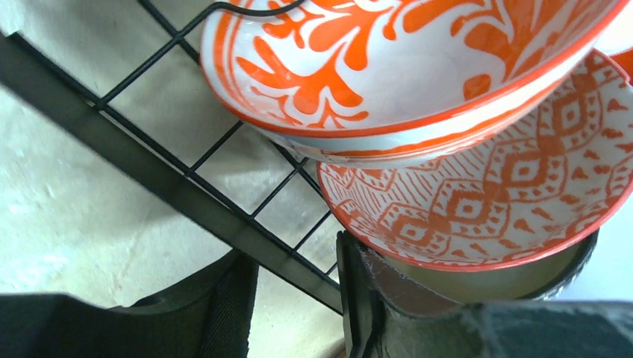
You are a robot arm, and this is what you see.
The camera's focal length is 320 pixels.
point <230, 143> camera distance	15.3 cm.
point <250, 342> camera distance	21.5 cm.
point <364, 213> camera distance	13.3 cm.
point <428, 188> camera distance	14.1 cm.
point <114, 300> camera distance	15.1 cm.
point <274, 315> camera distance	21.7 cm.
